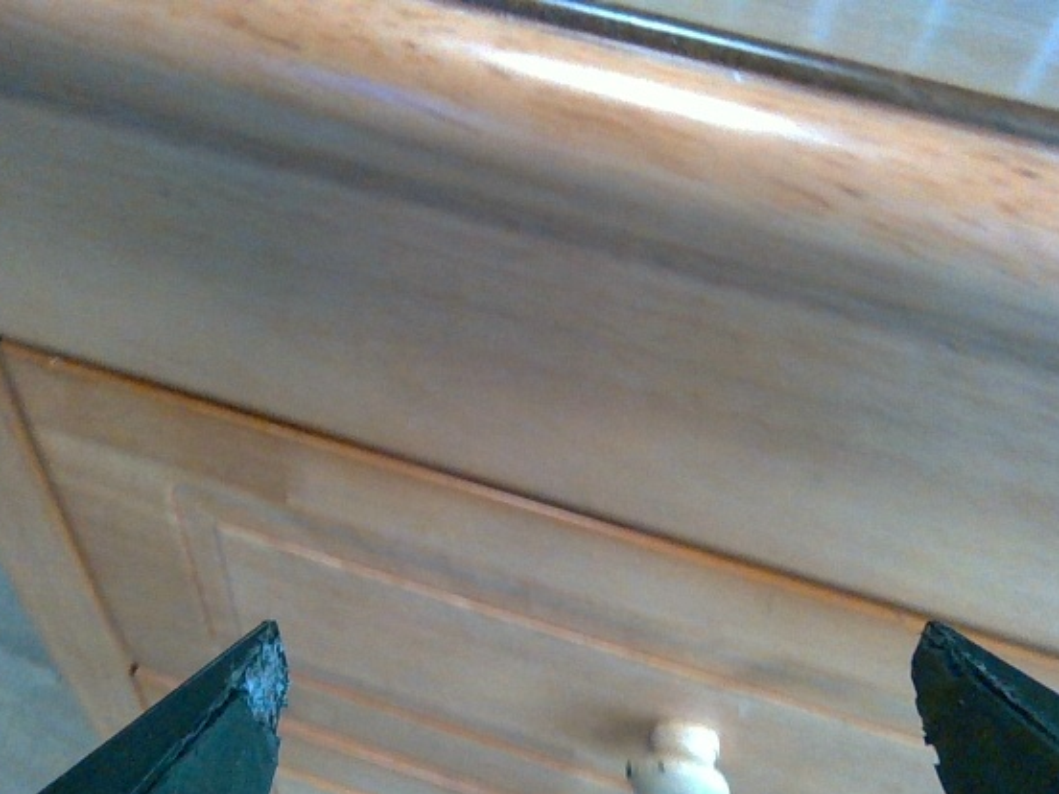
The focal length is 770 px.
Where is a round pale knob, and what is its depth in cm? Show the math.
Pixel: (680, 781)
Edge pixels: (632, 782), (715, 764)
Size in the image = √((715 − 632)² + (782 − 764)²) = 85 px
Actual size ≈ 2.2 cm
Depth = focal length × actual size ÷ size in the image = 770 × 2.2 ÷ 85 = 19.9 cm
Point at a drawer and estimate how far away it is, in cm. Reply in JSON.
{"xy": [520, 633], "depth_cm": 18.4}
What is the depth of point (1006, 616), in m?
0.143
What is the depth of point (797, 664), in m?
0.166
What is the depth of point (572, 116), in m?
0.092
